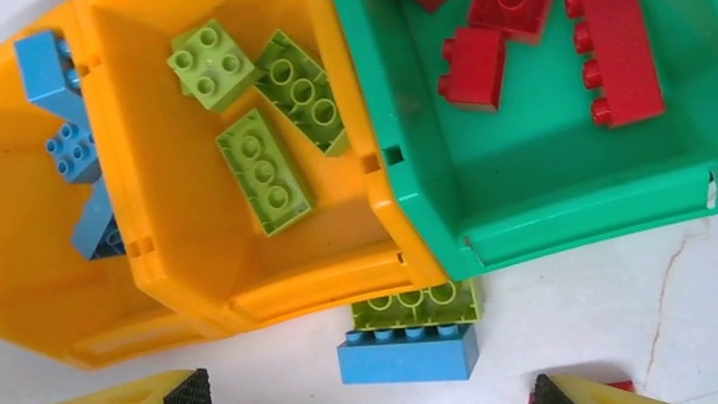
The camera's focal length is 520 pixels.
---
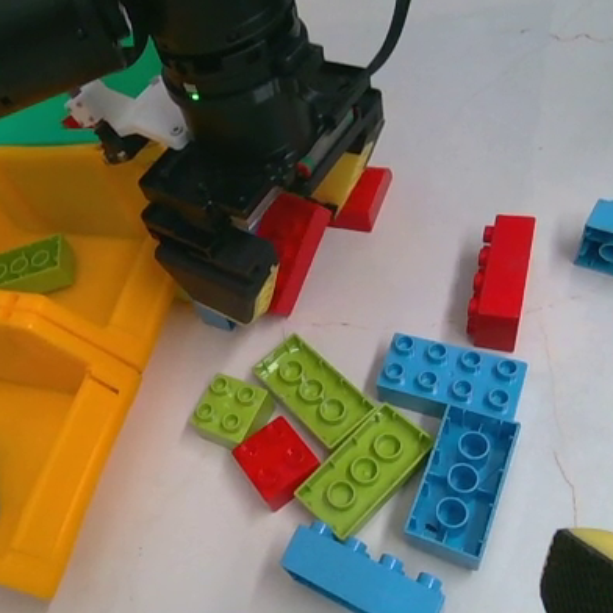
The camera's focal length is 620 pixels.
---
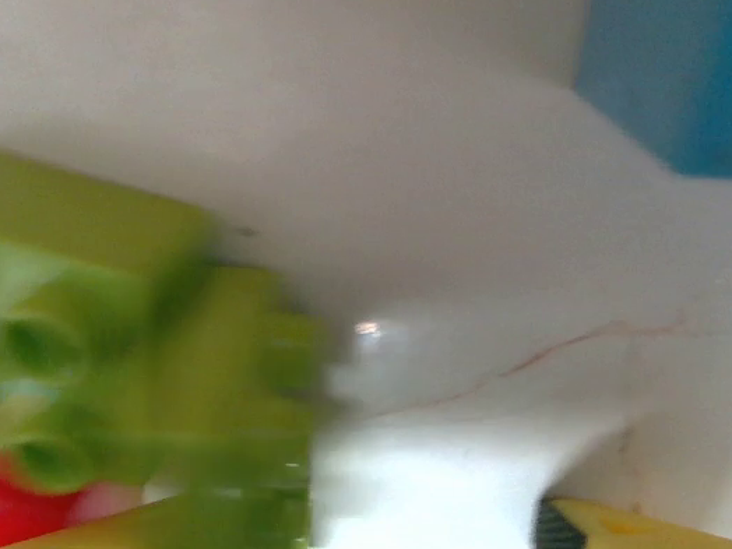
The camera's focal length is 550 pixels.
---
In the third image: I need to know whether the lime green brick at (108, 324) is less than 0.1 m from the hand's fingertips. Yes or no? yes
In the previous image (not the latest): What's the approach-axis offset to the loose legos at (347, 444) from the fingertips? It's 0.175 m.
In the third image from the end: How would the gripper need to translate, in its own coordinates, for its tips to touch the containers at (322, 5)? 0.019 m left, 0.055 m up and 0.139 m forward from the fingertips.
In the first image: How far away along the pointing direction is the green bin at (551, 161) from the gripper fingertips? About 0.156 m along the axis.
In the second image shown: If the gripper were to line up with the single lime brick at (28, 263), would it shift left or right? I'd say left.
